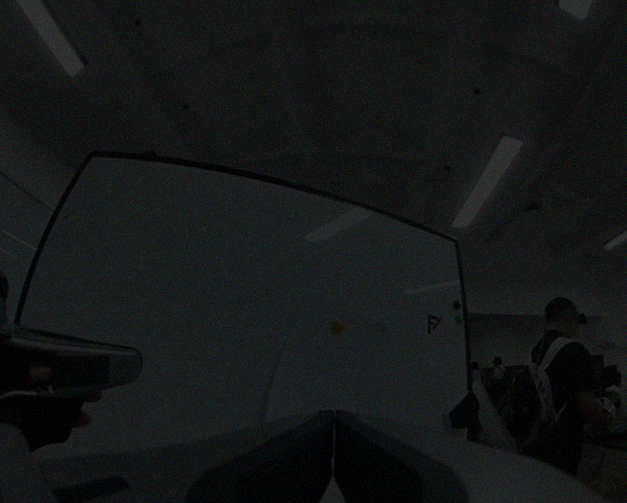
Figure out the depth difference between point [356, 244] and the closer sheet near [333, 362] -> approx. 0.164m
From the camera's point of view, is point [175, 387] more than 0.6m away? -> nope
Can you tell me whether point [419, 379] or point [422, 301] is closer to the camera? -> point [419, 379]
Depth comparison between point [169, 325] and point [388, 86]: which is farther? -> point [388, 86]
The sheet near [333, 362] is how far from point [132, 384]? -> approx. 0.424m
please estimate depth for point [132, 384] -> approx. 0.344m
